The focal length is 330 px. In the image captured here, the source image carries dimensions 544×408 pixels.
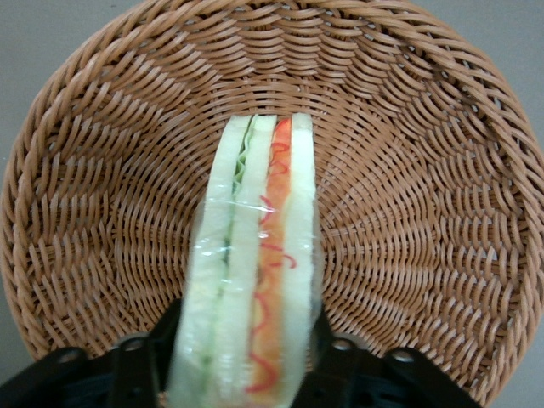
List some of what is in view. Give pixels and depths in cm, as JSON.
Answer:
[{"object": "basket", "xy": [407, 170], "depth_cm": 20.7}]

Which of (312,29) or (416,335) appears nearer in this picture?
(312,29)

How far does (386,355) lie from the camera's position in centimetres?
10.9

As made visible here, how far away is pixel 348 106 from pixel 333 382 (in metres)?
0.16

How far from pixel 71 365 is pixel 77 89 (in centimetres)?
12.1

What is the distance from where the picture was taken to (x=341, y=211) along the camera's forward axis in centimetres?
21.1

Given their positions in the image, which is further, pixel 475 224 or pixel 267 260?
pixel 475 224

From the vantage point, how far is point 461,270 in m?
0.21

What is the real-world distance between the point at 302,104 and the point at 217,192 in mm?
87

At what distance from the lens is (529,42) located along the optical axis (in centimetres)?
20.3

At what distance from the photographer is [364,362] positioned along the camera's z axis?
0.11m

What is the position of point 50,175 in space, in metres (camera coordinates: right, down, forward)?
(-0.119, -0.018, 0.174)

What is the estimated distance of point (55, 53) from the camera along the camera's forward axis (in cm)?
20.3

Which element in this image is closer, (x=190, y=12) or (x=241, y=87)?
(x=190, y=12)

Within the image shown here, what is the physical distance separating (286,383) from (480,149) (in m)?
0.15

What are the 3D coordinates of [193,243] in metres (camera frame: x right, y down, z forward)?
(-0.034, 0.015, 0.140)

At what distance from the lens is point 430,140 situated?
0.631 feet

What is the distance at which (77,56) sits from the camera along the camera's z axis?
152 millimetres
